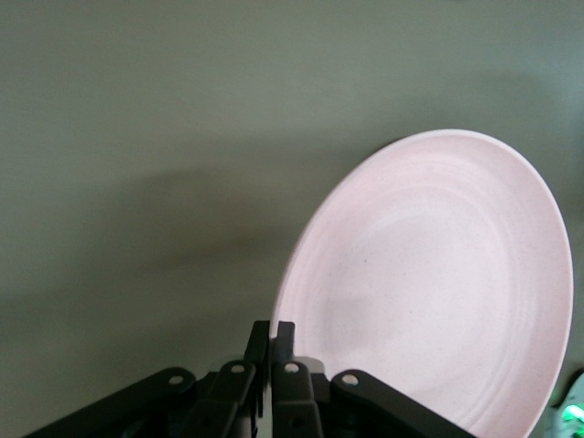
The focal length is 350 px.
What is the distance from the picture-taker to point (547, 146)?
1.723 ft

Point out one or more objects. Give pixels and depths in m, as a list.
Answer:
- plate (429,292): 0.217 m

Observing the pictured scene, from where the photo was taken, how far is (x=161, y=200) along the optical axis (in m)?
0.29

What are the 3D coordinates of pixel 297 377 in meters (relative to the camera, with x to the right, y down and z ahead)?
(0.001, 0.050, 0.115)

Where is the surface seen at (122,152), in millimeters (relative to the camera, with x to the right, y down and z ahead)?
(-133, -54, 273)

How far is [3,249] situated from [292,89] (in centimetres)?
26.1

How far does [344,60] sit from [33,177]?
0.28m

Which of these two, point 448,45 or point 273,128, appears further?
point 448,45

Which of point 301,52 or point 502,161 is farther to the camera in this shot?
point 301,52

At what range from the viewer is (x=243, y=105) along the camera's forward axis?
1.013ft

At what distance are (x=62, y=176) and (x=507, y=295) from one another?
32.5 centimetres

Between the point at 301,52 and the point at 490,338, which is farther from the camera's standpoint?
the point at 301,52

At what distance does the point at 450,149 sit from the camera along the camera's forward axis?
0.686ft

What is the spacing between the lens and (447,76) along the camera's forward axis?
0.41 metres

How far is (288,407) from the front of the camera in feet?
0.31

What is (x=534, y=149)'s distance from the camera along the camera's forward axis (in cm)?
51.1

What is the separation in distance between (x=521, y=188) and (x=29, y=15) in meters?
0.34

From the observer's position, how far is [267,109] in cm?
32.0
